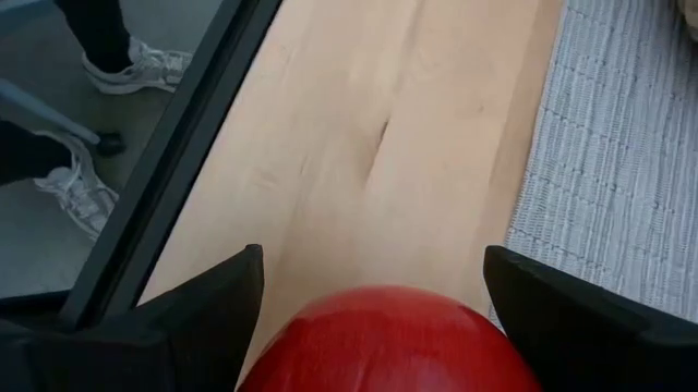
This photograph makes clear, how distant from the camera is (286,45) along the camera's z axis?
124 millimetres

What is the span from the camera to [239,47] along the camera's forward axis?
12.0 centimetres

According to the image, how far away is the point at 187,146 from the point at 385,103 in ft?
0.228

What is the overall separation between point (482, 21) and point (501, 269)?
10.1cm

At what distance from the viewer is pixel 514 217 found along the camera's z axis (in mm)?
129

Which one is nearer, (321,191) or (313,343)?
(313,343)

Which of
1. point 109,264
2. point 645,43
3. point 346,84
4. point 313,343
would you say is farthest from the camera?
point 645,43

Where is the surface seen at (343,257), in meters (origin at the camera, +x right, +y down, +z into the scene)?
(-0.001, 0.019, 0.116)

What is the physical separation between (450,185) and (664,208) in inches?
3.66

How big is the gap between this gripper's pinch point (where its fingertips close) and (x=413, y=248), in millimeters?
17

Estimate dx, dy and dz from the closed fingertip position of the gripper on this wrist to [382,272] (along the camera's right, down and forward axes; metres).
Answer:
(0.001, 0.006, 0.009)

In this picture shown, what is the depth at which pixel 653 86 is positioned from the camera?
5.90 inches

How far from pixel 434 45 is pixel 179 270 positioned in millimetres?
121

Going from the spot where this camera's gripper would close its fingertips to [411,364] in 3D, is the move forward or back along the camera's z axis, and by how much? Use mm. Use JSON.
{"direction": "back", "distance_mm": 45}

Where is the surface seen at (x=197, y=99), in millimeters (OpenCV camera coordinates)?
(-50, -34, 117)

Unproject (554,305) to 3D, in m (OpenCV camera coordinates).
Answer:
(0.046, 0.023, 0.077)

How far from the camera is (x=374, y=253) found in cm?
11.8

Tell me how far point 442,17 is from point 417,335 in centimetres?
12.2

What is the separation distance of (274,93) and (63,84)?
910 millimetres

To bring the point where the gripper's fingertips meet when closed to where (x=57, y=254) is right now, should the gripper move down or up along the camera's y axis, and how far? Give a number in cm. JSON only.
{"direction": "down", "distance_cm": 9.5}

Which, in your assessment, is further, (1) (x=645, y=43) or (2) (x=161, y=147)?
(1) (x=645, y=43)

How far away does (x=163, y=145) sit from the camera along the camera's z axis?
0.112 metres

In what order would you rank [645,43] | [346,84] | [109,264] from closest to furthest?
[109,264]
[346,84]
[645,43]

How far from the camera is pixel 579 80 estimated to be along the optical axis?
144mm

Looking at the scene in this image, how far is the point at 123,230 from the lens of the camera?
0.350ft

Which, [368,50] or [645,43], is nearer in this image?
[368,50]

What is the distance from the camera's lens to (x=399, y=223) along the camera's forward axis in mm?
121
